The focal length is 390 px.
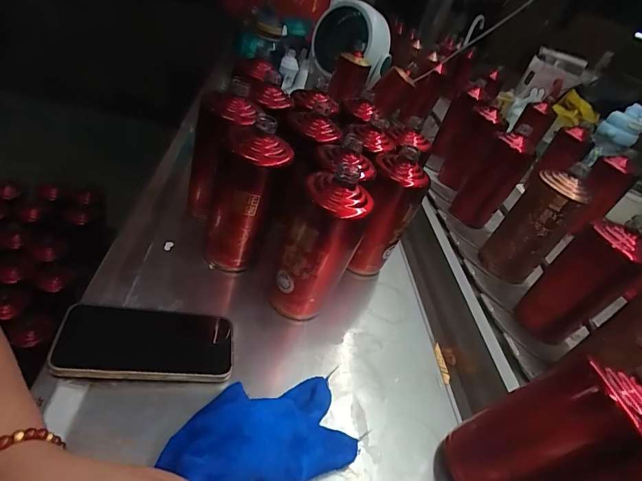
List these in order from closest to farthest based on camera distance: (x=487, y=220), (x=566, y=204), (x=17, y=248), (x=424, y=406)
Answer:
1. (x=424, y=406)
2. (x=566, y=204)
3. (x=487, y=220)
4. (x=17, y=248)

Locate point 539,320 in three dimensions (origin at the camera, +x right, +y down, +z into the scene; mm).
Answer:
(301, 110, 535)

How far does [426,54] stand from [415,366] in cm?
86.6

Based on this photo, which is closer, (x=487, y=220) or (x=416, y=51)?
(x=487, y=220)

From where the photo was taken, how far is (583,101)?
1.16m

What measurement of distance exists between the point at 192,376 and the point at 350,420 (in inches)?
6.53

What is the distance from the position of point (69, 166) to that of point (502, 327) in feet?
6.12

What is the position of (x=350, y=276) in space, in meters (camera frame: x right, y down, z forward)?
(0.045, 0.054, 0.580)

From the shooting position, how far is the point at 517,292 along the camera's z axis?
61.0cm

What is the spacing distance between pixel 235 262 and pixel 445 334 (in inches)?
12.54

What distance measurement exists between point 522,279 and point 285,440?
0.48 meters

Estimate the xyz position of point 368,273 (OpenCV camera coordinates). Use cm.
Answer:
(7.1, 5.0, 58.7)

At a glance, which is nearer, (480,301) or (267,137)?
(267,137)

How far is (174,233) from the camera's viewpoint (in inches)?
20.55

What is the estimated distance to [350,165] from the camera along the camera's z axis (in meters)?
0.46

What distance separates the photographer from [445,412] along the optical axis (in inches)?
17.66

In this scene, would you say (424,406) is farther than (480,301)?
No

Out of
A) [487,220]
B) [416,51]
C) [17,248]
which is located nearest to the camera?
[487,220]

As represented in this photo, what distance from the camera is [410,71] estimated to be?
34.09 inches

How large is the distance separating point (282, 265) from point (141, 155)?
4.767 feet

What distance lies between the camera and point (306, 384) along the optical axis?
414 millimetres

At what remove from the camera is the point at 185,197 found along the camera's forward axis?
62.3 centimetres

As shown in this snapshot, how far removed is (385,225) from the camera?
51.9cm
